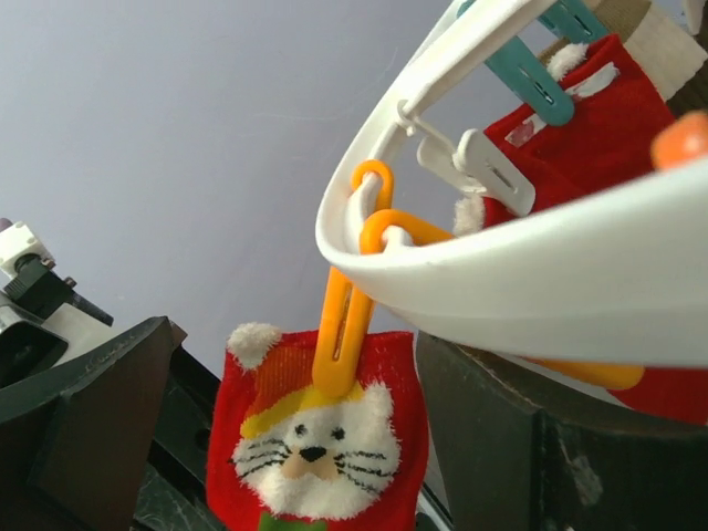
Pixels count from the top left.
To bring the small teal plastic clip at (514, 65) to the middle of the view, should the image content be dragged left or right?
left
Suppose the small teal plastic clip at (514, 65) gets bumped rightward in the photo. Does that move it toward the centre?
no
